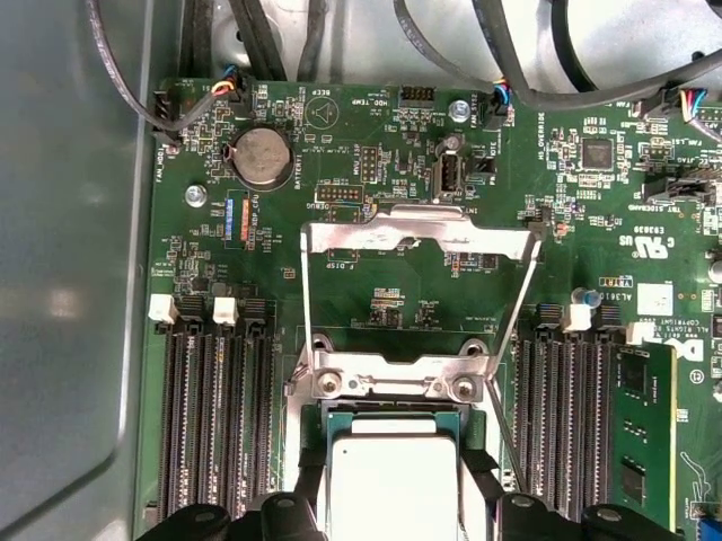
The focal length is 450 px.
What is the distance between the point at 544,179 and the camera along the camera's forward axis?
6.45 inches

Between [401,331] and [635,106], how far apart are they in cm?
12.2

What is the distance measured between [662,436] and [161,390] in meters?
0.162

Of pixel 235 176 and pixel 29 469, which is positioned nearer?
pixel 29 469

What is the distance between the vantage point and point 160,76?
16.4 cm

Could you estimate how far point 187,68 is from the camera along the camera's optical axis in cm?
17.7

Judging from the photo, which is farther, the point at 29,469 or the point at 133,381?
the point at 133,381

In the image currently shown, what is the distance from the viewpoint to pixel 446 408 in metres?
0.153

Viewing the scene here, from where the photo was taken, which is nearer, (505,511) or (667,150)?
(505,511)

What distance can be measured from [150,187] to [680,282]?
7.77 inches

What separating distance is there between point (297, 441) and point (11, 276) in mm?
99

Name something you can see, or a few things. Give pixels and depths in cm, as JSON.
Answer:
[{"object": "cpu", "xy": [392, 487], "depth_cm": 14.2}, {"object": "cover", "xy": [419, 224], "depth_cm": 11.1}]

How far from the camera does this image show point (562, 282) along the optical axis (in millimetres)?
162

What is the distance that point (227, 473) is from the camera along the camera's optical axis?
156 mm

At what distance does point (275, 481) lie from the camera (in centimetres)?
15.7

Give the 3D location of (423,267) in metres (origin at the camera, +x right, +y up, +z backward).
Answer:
(0.023, 0.003, -0.162)

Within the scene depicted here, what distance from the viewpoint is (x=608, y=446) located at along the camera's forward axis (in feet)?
0.507

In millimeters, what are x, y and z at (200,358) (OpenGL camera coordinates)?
(-56, -29, -156)
